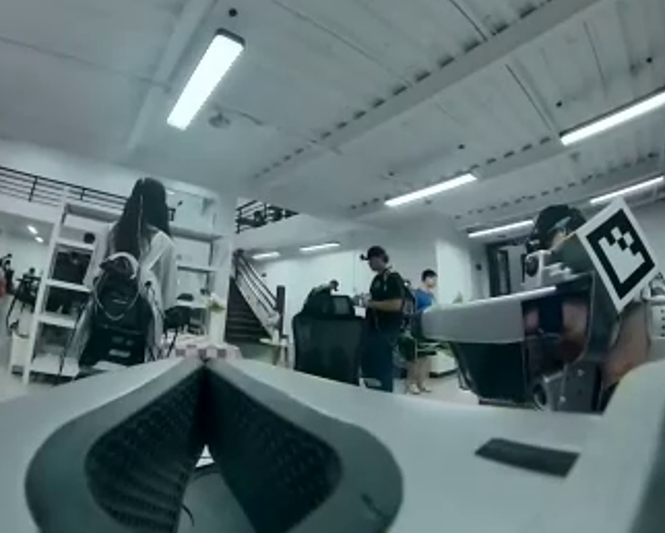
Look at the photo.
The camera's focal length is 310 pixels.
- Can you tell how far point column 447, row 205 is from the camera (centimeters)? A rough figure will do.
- 571 cm
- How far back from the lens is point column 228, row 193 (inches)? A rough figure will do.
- 163 in
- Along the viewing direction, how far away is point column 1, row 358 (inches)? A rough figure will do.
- 84 in
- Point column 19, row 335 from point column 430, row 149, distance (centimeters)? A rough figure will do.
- 498 cm
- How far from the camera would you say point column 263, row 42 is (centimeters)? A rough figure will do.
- 191 cm
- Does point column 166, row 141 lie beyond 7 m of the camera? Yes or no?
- No
